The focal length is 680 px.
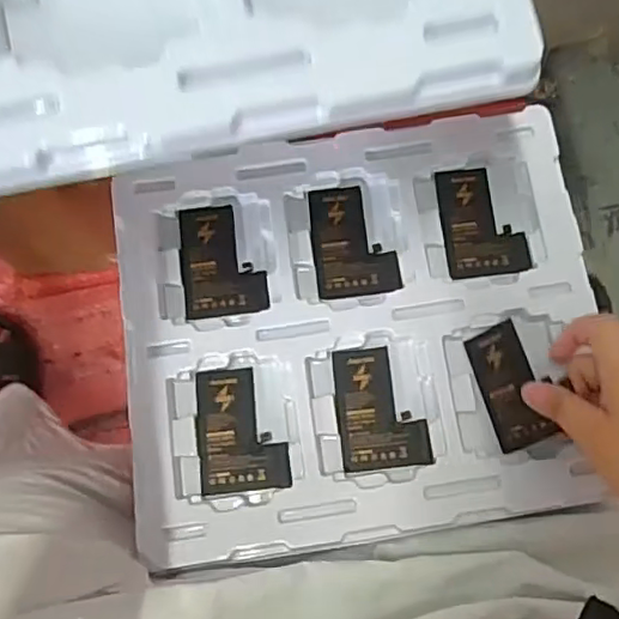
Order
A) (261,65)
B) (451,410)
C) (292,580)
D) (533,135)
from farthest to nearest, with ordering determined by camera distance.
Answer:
1. (533,135)
2. (451,410)
3. (292,580)
4. (261,65)

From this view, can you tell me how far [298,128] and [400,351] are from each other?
0.740 ft

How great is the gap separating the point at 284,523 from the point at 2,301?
2.462 feet

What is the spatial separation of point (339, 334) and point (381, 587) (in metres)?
0.16

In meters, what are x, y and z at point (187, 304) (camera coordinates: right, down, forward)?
(-0.082, -0.003, 0.477)

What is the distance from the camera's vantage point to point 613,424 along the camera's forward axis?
13.88 inches

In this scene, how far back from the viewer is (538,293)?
1.474ft

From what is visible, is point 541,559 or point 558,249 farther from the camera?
point 558,249

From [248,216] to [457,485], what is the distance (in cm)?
23.5

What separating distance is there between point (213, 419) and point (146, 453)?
47 mm

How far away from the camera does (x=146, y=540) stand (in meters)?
0.43

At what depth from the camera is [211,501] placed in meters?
0.44

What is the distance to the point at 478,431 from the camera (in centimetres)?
43.3

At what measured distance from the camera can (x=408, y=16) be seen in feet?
0.86

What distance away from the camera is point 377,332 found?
0.46 meters

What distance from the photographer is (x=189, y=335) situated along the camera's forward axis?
0.47 m

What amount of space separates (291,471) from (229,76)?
0.863 ft

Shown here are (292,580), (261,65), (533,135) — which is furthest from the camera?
(533,135)

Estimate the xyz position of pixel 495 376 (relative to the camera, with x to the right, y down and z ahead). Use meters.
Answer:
(0.122, 0.044, 0.435)

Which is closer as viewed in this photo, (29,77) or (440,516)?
(29,77)

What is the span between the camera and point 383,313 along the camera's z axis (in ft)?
1.52

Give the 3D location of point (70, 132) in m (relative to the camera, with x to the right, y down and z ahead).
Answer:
(-0.085, -0.063, 0.258)
